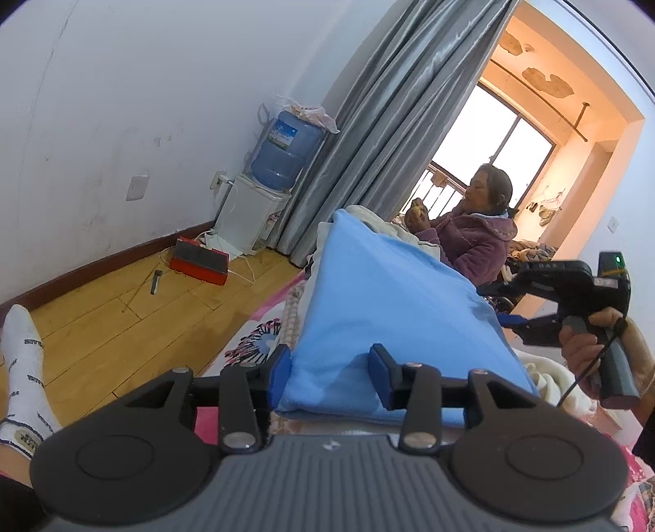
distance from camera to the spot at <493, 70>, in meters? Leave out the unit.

2.272

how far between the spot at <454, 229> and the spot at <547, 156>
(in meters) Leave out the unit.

2.782

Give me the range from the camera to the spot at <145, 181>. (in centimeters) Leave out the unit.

85.7

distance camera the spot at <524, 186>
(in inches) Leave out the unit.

110.9

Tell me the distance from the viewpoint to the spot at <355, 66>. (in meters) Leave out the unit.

1.376

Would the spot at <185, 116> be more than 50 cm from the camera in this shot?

yes

